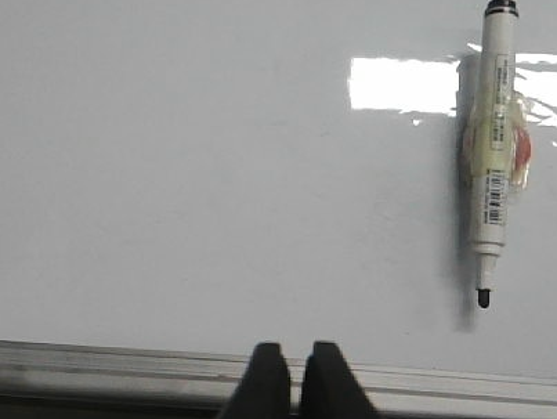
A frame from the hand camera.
Straight-line distance, the whiteboard located at (133, 144) to the marker located at (492, 150): 16.0 centimetres.
The photo places the whiteboard located at (133, 144) at a depth of 31.4 centimetres.
Measured from the camera, the marker located at (492, 150) is 28.8 centimetres away.
The camera sees the spot at pixel (409, 137) at a depth of 31.5 centimetres.
